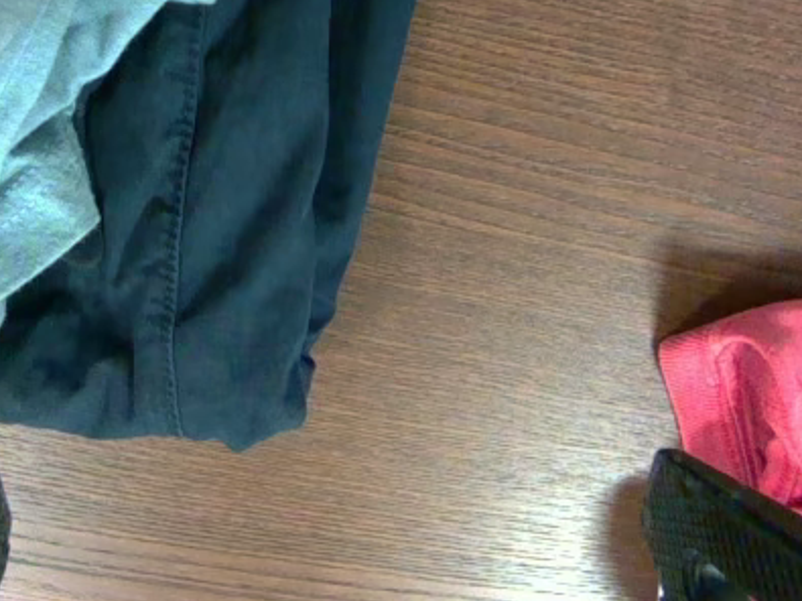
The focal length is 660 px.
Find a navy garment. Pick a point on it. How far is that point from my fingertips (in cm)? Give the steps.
Where the fingertips would meet: at (325, 489), depth: about 9.5 cm
Navy garment: at (159, 334), depth: about 18.2 cm
Forward = object depth - fingertip depth = 18.2 - 9.5 = 8.7 cm
Right of the fingertips: about -4.7 cm
Down from the fingertips: about -1.2 cm
Total distance = sqrt(forward^2 + right^2 + down^2) = sqrt(8.7^2 + (-4.7)^2 + (-1.2)^2) = 10.0 cm
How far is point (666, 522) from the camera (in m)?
0.090
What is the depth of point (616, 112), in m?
0.209
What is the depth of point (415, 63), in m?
0.206
